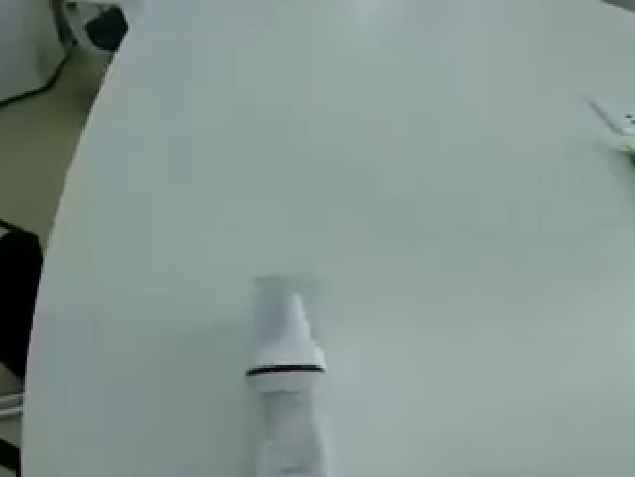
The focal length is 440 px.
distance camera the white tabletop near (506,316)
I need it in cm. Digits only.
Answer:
19
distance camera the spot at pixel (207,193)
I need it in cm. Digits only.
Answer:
24
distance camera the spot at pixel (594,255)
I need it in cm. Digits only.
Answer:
22
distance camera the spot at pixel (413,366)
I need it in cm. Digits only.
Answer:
17
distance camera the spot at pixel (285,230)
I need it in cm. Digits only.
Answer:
22
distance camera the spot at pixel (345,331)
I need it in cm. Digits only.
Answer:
18
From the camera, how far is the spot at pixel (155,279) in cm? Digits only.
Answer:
20
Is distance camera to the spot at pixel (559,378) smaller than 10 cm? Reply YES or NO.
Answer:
NO.
